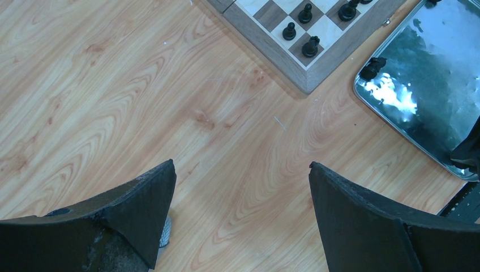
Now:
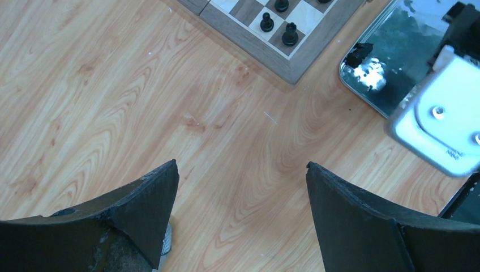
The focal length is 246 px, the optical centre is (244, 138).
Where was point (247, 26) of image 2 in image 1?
[269, 32]
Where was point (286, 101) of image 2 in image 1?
[296, 108]
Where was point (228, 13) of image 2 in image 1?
[252, 16]
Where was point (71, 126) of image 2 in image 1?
[72, 106]
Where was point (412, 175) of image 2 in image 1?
[403, 191]
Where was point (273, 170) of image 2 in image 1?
[277, 174]
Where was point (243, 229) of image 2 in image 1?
[242, 227]
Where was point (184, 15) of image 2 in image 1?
[204, 10]
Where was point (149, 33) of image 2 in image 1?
[166, 23]
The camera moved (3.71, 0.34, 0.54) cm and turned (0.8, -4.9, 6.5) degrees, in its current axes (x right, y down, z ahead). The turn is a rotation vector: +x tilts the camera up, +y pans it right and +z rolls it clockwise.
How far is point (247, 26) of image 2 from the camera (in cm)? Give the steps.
In image 1: (269, 32)
Lens distortion: small
With the camera's turn undone = (269, 32) rotated by (-0.8, 4.9, -6.5) degrees = (278, 32)
Disparity in x = 278 − 247 = 31 px
Pixels from centre = 278 − 244 = 34 px
Depth = (focal length × move right − pixels from centre × move ahead) ÷ disparity = (246 × 3.71 − 34 × 0.54) ÷ 31 = (912.66 − 18.36) ÷ 31 = 894.3 ÷ 31 = 28.8 cm
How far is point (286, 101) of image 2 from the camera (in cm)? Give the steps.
In image 1: (296, 108)
Lens distortion: small
With the camera's turn undone = (296, 108) rotated by (-0.8, 4.9, -6.5) degrees = (315, 104)
Disparity in x = 315 − 286 = 29 px
Pixels from centre = 315 − 244 = 71 px
Depth = (focal length × move right − pixels from centre × move ahead) ÷ disparity = (246 × 3.71 − 71 × 0.54) ÷ 29 = (912.66 − 38.34) ÷ 29 = 874.32 ÷ 29 = 30.1 cm
